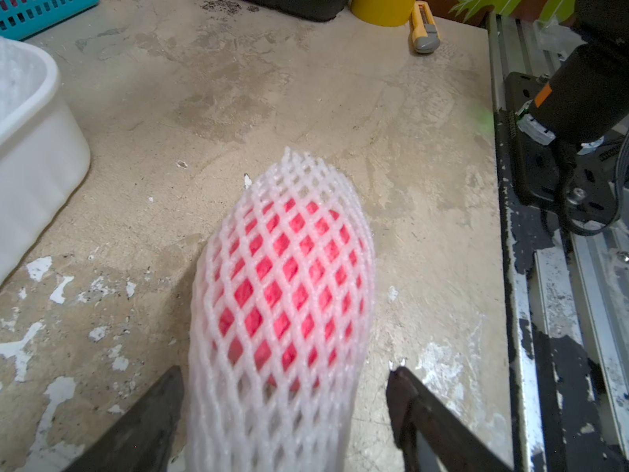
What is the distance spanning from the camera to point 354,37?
1.188 ft

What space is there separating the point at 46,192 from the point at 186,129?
0.113 m

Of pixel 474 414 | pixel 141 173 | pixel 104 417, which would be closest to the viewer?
pixel 104 417

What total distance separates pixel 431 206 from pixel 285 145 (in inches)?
5.13

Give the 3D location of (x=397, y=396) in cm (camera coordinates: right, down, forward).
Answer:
(2.8, 5.1, 9.4)

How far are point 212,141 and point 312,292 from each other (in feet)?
0.614

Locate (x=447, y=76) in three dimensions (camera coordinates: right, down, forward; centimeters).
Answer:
(15.9, -18.2, 33.9)

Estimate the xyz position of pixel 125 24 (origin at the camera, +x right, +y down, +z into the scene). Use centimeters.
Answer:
(-23.7, -24.8, 30.4)

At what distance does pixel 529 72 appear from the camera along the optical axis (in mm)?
369

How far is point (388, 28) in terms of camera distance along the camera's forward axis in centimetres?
39.1

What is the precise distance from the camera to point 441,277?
0.622 feet

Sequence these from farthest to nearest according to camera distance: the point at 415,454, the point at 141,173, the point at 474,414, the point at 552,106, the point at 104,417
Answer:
1. the point at 552,106
2. the point at 141,173
3. the point at 474,414
4. the point at 104,417
5. the point at 415,454

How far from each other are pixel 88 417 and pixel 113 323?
0.042 m

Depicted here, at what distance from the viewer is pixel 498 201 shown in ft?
0.779

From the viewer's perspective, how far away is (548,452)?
0.480ft

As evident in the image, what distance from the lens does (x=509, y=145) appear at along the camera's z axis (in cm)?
27.9

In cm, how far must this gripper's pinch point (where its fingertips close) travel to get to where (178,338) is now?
8.0

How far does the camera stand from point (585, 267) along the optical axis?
213 mm

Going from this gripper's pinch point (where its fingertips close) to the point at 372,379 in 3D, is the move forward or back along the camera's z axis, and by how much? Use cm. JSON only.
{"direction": "forward", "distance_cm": 5.4}

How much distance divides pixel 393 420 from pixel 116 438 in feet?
0.280

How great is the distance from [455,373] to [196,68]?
1.118ft

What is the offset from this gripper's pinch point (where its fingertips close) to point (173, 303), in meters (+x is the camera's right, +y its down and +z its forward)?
(-0.074, -0.012, 0.054)

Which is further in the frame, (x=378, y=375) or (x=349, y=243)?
(x=378, y=375)

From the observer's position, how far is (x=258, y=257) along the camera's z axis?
3.51 inches

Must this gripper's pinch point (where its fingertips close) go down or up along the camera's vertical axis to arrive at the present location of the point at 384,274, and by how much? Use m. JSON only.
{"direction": "up", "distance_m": 0.025}

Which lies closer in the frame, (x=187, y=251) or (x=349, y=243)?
(x=349, y=243)

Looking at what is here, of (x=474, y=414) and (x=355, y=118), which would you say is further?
(x=355, y=118)
